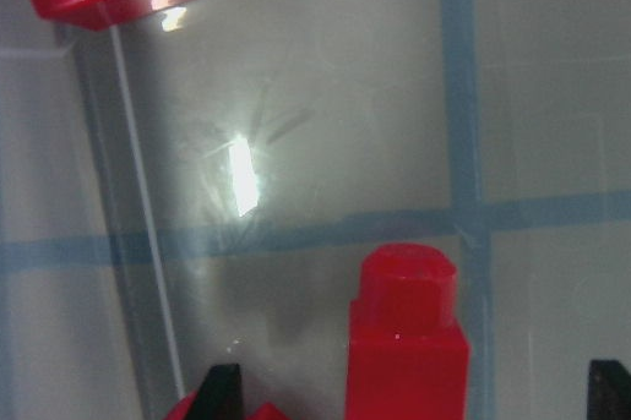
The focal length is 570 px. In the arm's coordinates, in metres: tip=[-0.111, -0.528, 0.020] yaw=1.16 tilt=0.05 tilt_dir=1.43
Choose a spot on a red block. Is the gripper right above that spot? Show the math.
Red block: pixel (408, 353)
Going straight down, the gripper lands at: (411, 374)
Error right in the picture ~ -0.002 m
Error up in the picture ~ 0.012 m
Picture right, in the arm's axes = (cos(yaw), sin(yaw)) = (cos(1.16), sin(1.16)) = (0.399, 0.917)
Picture up, in the arm's axes = (-sin(yaw), cos(yaw)) = (-0.917, 0.399)
Move = error right * picture right + error up * picture up = -0.002 * (0.399, 0.917) + 0.012 * (-0.917, 0.399) = (-0.012, 0.003) m
Target = tip + move = (-0.111, -0.528) + (-0.012, 0.003) = (-0.123, -0.525) m
Length of the move = sqrt((-0.012)**2 + 0.003**2) = 0.012 m
Lined up (within 0.02 m)? 0.012 < 0.02, so yes
